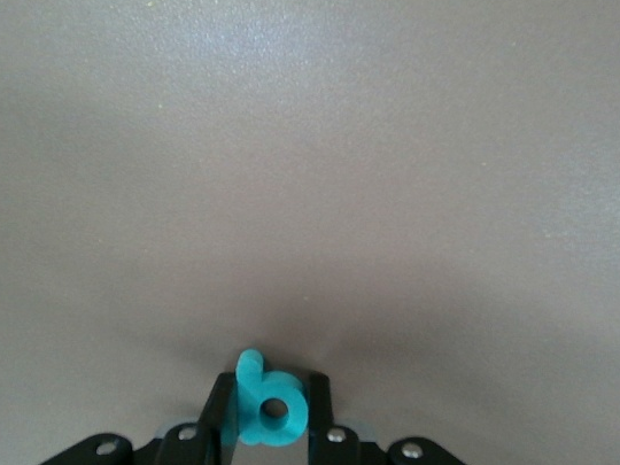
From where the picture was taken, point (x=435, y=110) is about 14.4 centimetres away.
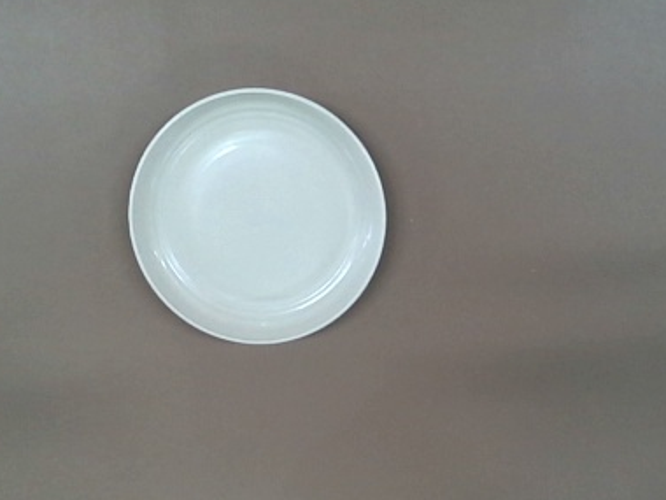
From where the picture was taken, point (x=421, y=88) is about 53.0 centimetres away.
